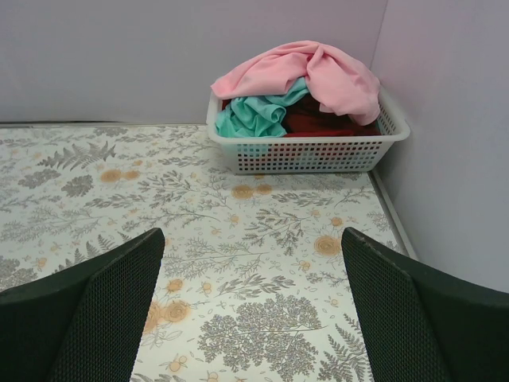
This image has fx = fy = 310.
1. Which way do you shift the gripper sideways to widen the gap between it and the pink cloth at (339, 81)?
left
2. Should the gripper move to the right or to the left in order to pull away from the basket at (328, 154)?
left
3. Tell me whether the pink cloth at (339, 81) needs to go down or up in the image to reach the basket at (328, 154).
down
